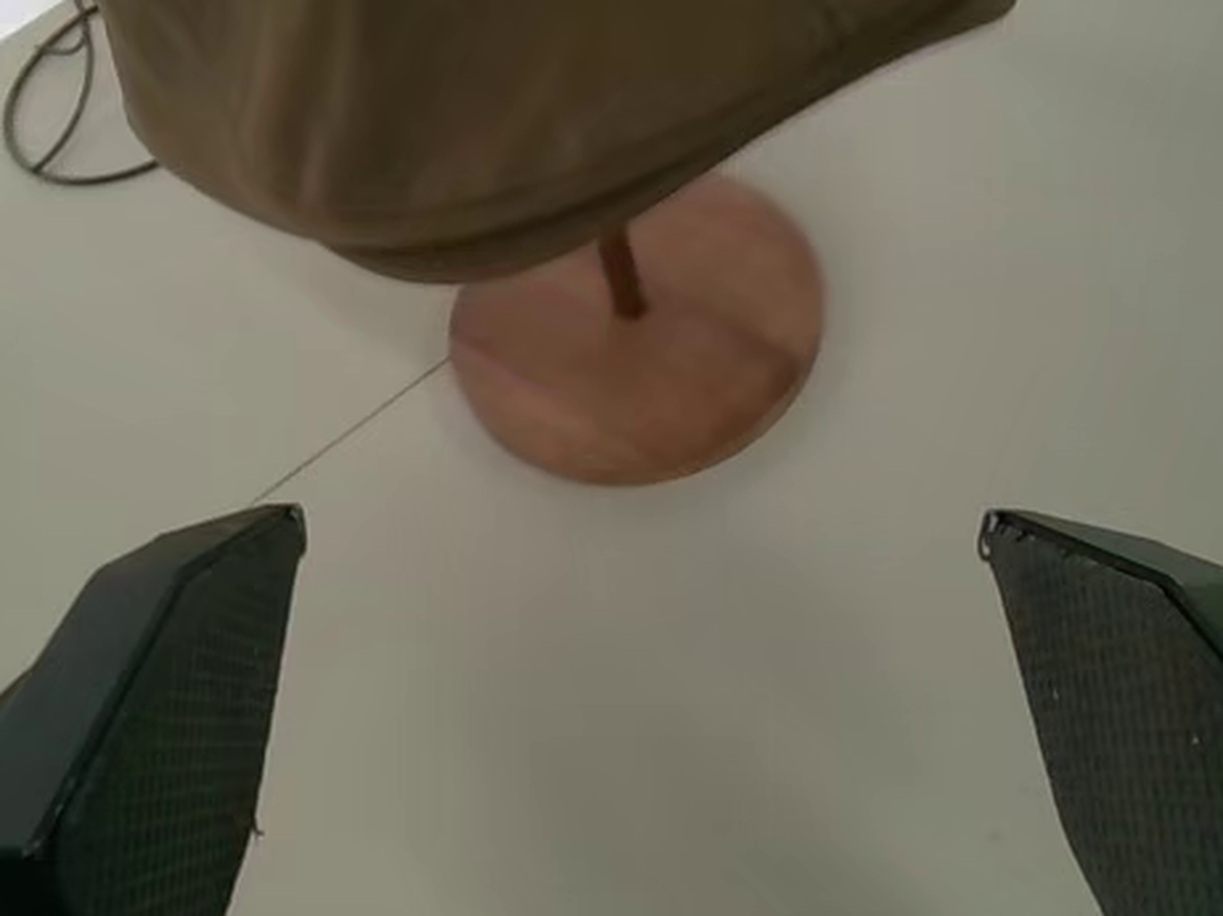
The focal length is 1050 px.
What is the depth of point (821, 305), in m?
0.373
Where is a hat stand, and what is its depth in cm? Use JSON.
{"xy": [631, 364], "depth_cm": 37.7}
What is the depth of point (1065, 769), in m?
0.089
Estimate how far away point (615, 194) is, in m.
0.208
